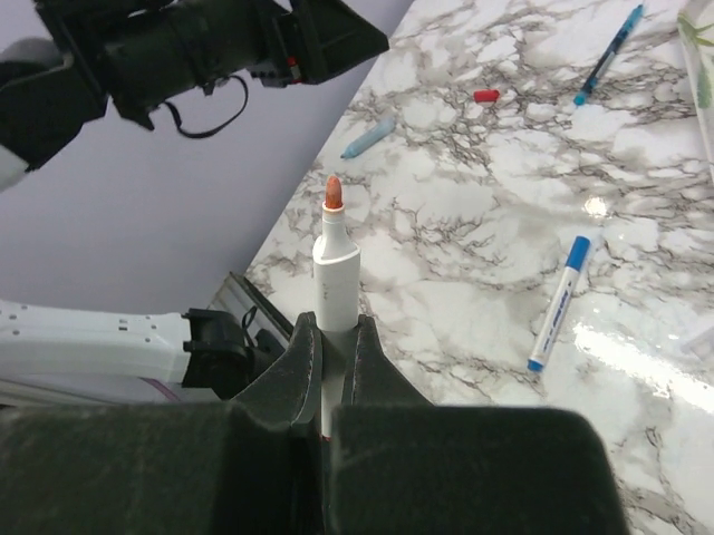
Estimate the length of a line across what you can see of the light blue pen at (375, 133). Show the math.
Actual size ≈ 9.8 cm
Opposite edges: (343, 158), (394, 120)
Apparent size = √((394 − 343)² + (158 − 120)²) = 64 px
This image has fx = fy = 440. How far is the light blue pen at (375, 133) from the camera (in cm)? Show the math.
Depth = focal length × actual size / apparent size = 440 × 9.8 / 64 = 67.4 cm
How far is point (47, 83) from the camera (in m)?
0.266
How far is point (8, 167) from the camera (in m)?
0.291
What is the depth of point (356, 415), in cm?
3.6
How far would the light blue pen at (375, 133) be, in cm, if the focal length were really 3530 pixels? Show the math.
Depth = focal length × actual size / apparent size = 3530 × 9.8 / 64 = 540.5 cm
